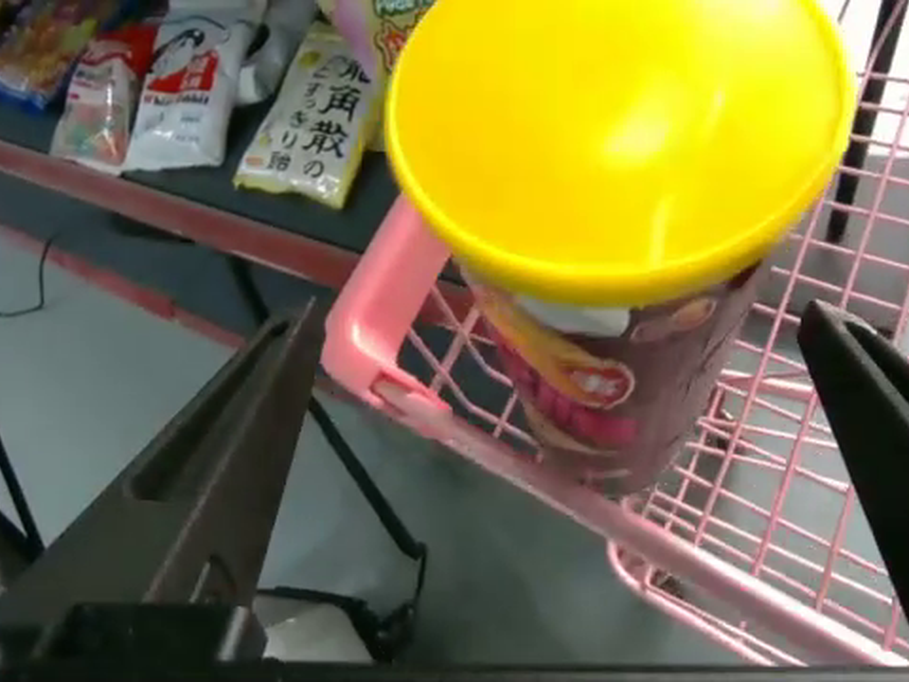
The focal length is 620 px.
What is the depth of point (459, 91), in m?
0.087
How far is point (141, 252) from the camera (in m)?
1.176
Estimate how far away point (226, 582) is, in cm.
7.8
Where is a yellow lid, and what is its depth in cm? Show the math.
Location: (620, 129)
Edge pixels: (389, 152), (841, 152)
Size in the image = 841 - 389 = 452 px
Real size: about 6.0 cm
Depth = focal length * real size / size in the image = 620 * 6.0 / 452 = 8.2 cm
